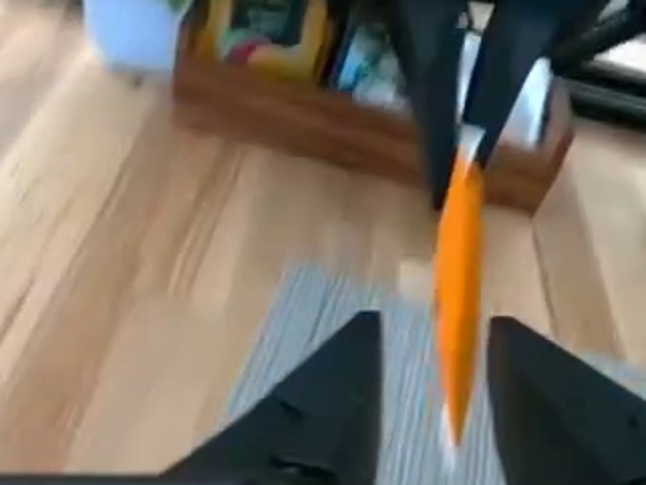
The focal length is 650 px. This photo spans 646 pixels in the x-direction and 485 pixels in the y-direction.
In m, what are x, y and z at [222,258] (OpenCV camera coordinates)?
(-0.052, 0.008, 0.348)

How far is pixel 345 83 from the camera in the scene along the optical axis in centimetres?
40.4

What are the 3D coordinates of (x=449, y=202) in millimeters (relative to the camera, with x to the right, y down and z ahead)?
(34, -11, 170)

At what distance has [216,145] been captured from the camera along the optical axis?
0.411m

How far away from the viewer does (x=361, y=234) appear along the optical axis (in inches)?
14.94

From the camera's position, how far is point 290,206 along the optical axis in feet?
1.265

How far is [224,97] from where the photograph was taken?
400mm

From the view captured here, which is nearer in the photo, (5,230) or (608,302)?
(5,230)

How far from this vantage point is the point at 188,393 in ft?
0.956

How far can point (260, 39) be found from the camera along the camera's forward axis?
15.42 inches

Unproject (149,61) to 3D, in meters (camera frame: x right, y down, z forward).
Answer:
(-0.112, -0.118, 0.437)

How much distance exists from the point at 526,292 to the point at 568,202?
0.105m

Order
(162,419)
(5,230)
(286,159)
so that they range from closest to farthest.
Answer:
(162,419), (5,230), (286,159)

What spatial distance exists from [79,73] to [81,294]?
0.185 m

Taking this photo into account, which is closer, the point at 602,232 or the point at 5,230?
the point at 5,230

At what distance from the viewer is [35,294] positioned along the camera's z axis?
31.3cm

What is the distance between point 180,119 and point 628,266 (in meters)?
0.300

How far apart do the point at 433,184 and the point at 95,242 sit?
0.221 m

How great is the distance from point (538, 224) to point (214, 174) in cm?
20.8

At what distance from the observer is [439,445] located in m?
0.293

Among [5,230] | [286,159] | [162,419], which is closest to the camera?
[162,419]

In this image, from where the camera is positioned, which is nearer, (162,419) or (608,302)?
(162,419)

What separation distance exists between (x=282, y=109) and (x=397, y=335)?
0.157 m
